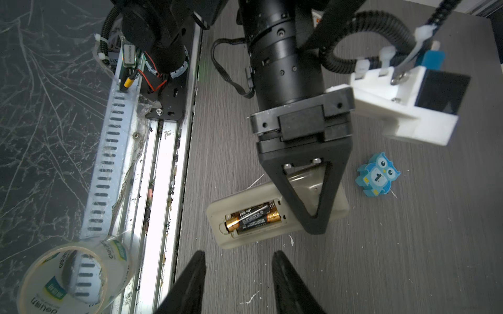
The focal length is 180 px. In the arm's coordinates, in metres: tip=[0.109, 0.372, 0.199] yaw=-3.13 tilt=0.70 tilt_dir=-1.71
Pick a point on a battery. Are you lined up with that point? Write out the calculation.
Battery: at (243, 217)
Where the gripper would land, going straight down: (227, 233)
Gap right in the image ≈ 0.014 m
Gap up in the image ≈ 0.015 m
Image right, in the arm's axes = (cos(yaw), sin(yaw)) = (cos(-3.13), sin(-3.13)) = (-1.000, -0.012)
Image up, in the arm's axes = (-sin(yaw), cos(yaw)) = (0.012, -1.000)
Move = gap right × image right + gap up × image up = 0.014 × (-1.000, -0.012) + 0.015 × (0.012, -1.000) = (-0.014, -0.015) m
New position = tip + move = (0.109, 0.372) + (-0.014, -0.015) = (0.095, 0.357) m
Length of the move = √((-0.014)² + (-0.015)²) = 0.021 m
Lined up (within 0.02 m)? 0.021 ≥ 0.02, so no
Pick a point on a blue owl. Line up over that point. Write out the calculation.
Blue owl: at (378, 172)
Where the gripper would land, going straight down: (227, 233)
Gap right in the image ≈ 0.270 m
Gap up in the image ≈ 0.074 m
Image right, in the arm's axes = (cos(yaw), sin(yaw)) = (cos(-3.13), sin(-3.13)) = (-1.000, -0.012)
Image up, in the arm's axes = (-sin(yaw), cos(yaw)) = (0.012, -1.000)
Move = gap right × image right + gap up × image up = 0.270 × (-1.000, -0.012) + 0.074 × (0.012, -1.000) = (-0.269, -0.077) m
New position = tip + move = (0.109, 0.372) + (-0.269, -0.077) = (-0.160, 0.295) m
Length of the move = √((-0.269)² + (-0.077)²) = 0.280 m
Lined up before moving (within 0.02 m)? 0.280 ≥ 0.02, so no
